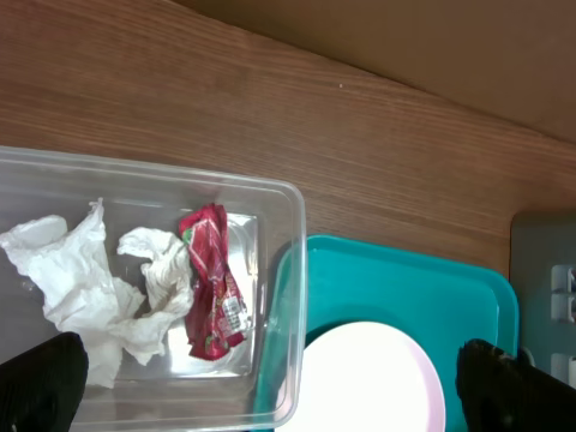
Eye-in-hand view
**Question:** So is the red wrapper seen at (215, 319) left of the fingers, or right of them?
**Answer:** left

**Question:** What's the forward offset of the red wrapper seen at (215, 319) from the fingertips along the tool axis, in meters?
**Answer:** 0.197

